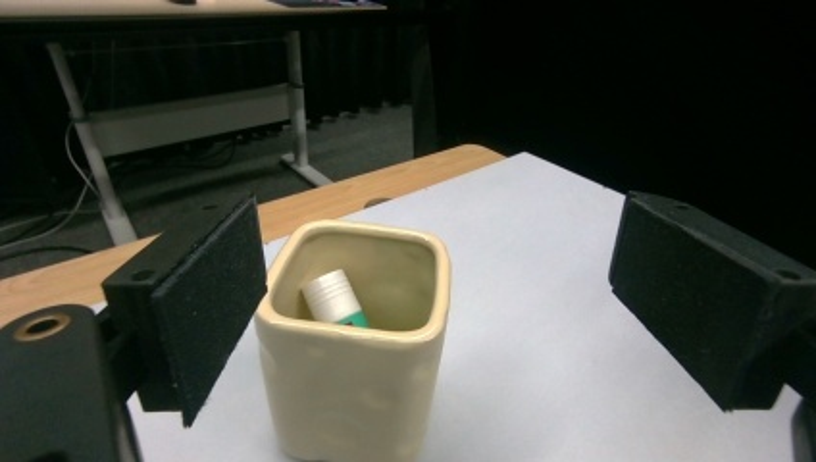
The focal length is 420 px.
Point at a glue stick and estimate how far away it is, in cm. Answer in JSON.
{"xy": [330, 295], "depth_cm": 22.2}
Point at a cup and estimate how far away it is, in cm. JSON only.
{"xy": [349, 374], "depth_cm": 17.3}
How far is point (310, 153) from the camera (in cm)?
211.1
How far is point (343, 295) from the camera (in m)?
0.22
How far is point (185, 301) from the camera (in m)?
0.07
